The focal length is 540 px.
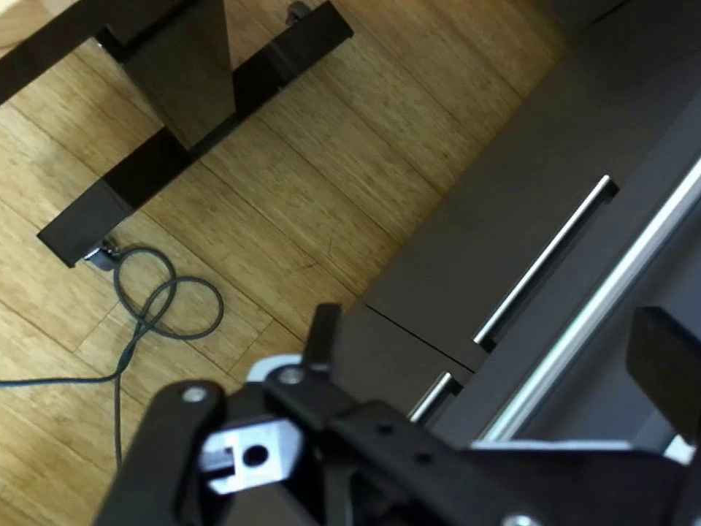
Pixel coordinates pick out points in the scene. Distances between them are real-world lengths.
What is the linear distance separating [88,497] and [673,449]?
1079 millimetres

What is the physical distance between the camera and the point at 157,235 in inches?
40.09

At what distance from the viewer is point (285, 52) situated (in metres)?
0.937

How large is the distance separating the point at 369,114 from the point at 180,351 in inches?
23.04

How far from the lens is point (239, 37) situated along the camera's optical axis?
102.9 cm

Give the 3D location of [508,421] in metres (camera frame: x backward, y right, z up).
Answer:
(-0.255, 0.077, -0.077)

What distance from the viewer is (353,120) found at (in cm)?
105.8

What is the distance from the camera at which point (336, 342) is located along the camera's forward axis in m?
0.134

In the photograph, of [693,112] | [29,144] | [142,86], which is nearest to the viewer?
[693,112]

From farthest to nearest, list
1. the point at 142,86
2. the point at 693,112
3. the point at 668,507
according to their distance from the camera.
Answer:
the point at 142,86 > the point at 693,112 > the point at 668,507

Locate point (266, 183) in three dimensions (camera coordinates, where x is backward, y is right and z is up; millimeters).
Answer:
(-1041, -159, 152)

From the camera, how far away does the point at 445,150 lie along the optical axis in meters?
1.086

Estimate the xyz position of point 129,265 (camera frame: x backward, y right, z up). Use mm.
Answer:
(-1014, -404, -5)

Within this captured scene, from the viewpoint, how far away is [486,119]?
1095mm

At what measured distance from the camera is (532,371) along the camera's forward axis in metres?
0.260

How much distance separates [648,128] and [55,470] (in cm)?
109.3

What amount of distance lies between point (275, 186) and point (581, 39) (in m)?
0.677

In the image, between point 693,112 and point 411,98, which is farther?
point 411,98

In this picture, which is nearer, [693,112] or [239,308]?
[693,112]

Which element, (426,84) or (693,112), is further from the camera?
(426,84)

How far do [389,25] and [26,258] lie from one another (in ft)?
2.640

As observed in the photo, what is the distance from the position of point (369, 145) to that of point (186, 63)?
59.3 centimetres

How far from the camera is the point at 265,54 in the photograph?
3.016 ft
